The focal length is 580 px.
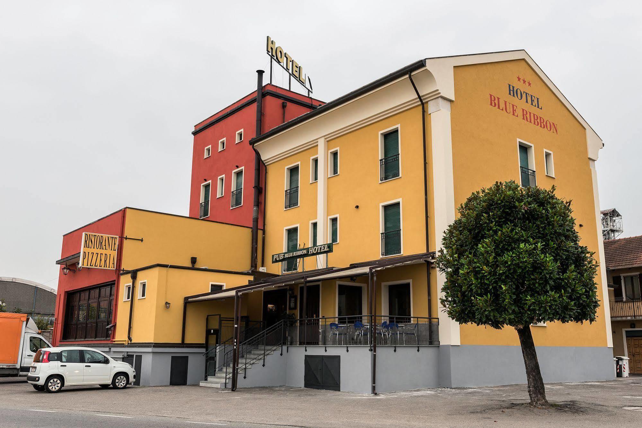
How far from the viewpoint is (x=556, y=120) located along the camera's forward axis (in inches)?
982

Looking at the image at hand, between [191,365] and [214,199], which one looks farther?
[214,199]

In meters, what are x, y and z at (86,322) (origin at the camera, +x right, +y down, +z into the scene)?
(-10.84, 5.01, 26.73)

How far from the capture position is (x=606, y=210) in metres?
56.0

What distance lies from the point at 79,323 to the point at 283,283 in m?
13.4

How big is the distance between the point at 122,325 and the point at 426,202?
1323 centimetres

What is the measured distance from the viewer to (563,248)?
1313cm

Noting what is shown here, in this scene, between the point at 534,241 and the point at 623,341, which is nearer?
the point at 534,241

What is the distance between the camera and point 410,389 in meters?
17.3

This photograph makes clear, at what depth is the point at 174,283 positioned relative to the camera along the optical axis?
22.4 meters

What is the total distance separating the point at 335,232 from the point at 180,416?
12.6 metres

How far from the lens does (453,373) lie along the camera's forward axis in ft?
58.7

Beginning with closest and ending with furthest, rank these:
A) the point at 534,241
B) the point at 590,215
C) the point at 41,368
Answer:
1. the point at 534,241
2. the point at 41,368
3. the point at 590,215

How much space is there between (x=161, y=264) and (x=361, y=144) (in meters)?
9.08

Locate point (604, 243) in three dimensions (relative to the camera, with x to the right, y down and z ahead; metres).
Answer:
(17.77, 1.84, 36.25)

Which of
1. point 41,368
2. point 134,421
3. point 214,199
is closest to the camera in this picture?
point 134,421

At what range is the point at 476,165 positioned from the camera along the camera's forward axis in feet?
68.1

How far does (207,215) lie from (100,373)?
14.2 meters

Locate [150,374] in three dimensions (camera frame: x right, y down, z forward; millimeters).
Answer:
(-6235, 5854, 21109)

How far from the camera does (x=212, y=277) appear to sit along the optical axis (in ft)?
78.3

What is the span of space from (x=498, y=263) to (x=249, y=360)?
395 inches

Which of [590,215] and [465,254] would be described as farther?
[590,215]

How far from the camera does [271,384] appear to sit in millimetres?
19453
